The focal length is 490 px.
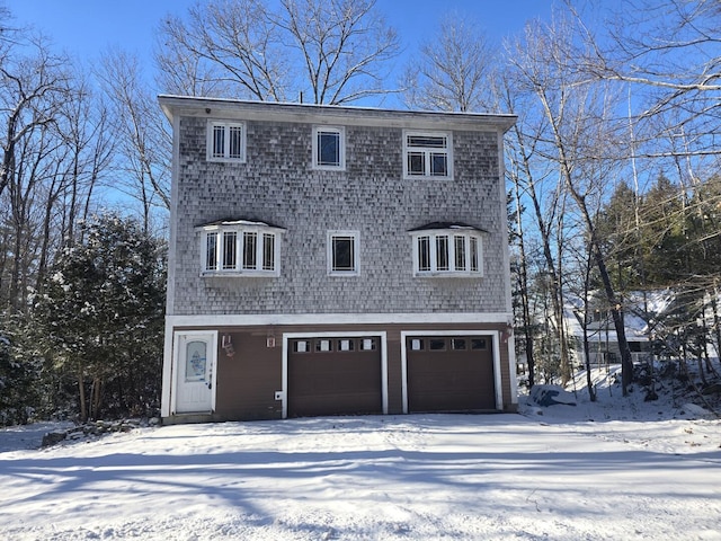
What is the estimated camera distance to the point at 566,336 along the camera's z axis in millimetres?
21547

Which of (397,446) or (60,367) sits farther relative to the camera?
(60,367)

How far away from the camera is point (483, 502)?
204 inches

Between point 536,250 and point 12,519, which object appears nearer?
point 12,519

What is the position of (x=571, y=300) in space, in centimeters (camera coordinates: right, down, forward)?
(938, 133, 2158)

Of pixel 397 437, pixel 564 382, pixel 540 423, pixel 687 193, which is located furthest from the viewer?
pixel 564 382

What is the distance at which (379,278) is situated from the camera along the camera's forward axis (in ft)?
40.2

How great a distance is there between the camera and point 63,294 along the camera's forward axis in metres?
12.6

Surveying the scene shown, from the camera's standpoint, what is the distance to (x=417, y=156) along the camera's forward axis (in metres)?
13.0

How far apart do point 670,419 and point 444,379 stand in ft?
17.6

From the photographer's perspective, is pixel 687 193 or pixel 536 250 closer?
pixel 687 193

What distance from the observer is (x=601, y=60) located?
22.3ft

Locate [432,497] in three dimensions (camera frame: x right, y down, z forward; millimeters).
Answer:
(780, 2475, 5297)

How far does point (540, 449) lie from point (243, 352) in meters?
6.89

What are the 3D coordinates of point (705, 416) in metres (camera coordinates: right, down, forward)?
(8.27, 3.50, 11.64)

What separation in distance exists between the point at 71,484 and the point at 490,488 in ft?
17.1

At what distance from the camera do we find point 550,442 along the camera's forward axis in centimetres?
845

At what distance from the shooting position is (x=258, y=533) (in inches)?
173

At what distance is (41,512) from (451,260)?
9540 mm

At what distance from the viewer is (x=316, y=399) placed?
11914 millimetres

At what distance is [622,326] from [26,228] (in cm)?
2364

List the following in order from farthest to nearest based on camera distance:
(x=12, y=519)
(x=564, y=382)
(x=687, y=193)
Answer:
(x=564, y=382) > (x=687, y=193) > (x=12, y=519)

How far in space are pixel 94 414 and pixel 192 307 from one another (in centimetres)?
496
